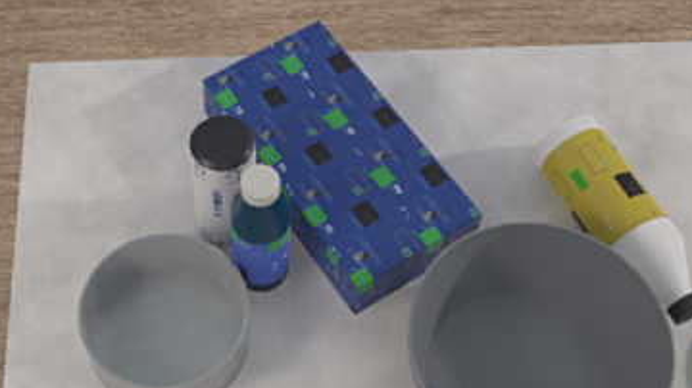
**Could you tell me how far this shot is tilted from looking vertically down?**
~30 deg

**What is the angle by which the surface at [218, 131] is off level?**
~0 deg

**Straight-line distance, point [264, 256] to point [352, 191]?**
~10.3 cm

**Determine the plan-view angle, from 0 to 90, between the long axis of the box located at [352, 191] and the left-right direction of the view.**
~55 deg

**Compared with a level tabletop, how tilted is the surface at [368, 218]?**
~0 deg

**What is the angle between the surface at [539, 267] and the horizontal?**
~73 deg

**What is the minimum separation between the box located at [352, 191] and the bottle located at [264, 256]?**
~1.8 cm

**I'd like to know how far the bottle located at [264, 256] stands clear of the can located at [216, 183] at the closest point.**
~0.5 cm

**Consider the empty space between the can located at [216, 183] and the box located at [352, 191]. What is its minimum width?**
~1.7 cm

